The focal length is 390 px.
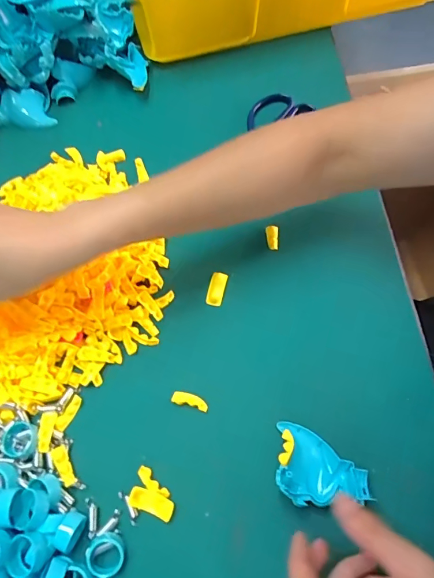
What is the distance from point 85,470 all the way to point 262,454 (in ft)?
0.46

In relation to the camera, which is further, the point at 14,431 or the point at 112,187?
the point at 112,187

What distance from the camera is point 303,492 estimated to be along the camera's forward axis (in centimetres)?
28.7

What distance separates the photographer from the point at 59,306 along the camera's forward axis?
0.34m

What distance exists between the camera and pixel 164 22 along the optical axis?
17.81 inches

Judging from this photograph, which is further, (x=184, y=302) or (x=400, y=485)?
(x=184, y=302)

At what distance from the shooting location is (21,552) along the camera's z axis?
0.27 m

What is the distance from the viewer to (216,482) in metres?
0.30

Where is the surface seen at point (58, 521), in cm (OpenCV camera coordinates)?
(-11.2, 16.4, 27.8)

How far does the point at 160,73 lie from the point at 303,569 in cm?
52.5

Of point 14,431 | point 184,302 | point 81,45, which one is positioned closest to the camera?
point 14,431

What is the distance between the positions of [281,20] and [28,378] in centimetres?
49.6

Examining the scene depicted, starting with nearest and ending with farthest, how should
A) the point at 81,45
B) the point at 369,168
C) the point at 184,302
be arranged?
the point at 369,168 → the point at 184,302 → the point at 81,45

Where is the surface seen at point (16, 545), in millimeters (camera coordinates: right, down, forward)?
(-137, 175, 270)

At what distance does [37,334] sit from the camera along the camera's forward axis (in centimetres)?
32.4

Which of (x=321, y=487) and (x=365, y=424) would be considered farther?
(x=365, y=424)

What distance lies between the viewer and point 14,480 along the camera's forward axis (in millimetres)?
290

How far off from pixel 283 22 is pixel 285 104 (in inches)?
4.72

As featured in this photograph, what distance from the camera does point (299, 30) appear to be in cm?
51.1

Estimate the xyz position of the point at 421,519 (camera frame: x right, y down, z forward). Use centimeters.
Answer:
(14.8, 16.7, 28.5)

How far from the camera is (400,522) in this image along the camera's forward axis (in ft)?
0.94

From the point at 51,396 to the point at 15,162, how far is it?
291mm

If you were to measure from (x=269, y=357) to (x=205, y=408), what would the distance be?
72 millimetres
